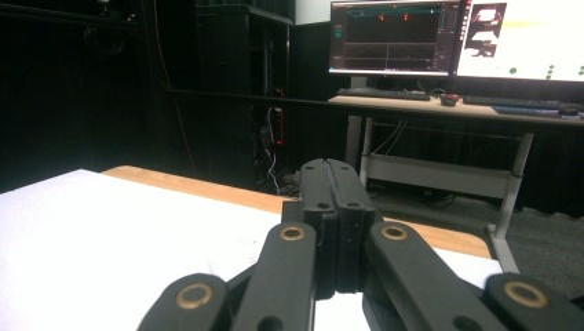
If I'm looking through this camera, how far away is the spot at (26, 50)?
About 1036 millimetres.

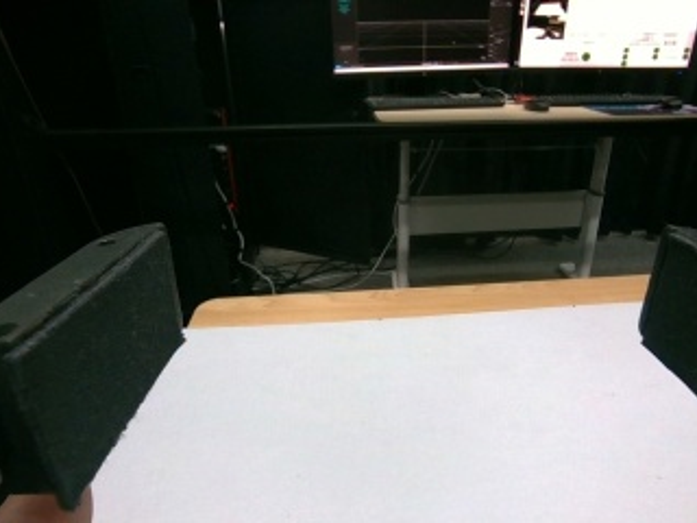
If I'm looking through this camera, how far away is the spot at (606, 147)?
About 1691 millimetres.

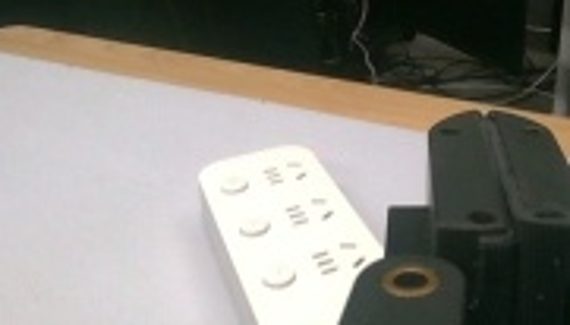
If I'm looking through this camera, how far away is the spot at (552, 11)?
About 2011 millimetres.

